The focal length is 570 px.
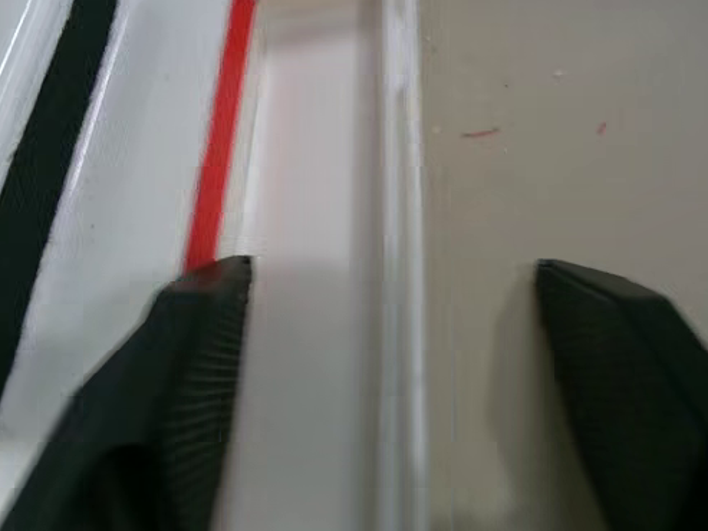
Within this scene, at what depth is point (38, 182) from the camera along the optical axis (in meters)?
0.114

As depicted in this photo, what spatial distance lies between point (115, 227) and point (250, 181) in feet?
0.095

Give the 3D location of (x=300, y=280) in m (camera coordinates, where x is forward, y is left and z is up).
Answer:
(0.108, 0.010, -0.003)

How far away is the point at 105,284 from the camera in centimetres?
10.9

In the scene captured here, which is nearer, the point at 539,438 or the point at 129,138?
the point at 539,438

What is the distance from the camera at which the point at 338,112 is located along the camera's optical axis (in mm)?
122

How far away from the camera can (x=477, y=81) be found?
0.117 m

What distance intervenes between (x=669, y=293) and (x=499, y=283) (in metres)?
0.028

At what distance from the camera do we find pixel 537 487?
8.7 cm

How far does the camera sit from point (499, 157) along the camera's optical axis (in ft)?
0.362

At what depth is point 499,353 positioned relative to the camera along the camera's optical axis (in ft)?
0.315

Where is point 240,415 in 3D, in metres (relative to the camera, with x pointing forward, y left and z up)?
(0.096, 0.019, -0.025)

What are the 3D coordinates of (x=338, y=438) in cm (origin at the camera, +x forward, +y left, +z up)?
(9.5, 0.3, -2.9)

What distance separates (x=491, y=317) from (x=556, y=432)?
2.1 centimetres

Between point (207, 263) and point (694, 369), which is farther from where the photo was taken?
point (207, 263)

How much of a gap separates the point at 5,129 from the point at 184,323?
0.235 ft

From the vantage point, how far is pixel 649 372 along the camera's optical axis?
0.066 m

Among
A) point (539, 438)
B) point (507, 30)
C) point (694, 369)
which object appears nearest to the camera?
point (694, 369)

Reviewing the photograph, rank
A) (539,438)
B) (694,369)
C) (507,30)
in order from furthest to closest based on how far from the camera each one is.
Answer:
(507,30)
(539,438)
(694,369)

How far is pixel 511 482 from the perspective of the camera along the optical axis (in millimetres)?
88

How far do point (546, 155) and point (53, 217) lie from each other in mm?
102

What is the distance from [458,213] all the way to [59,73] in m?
0.092
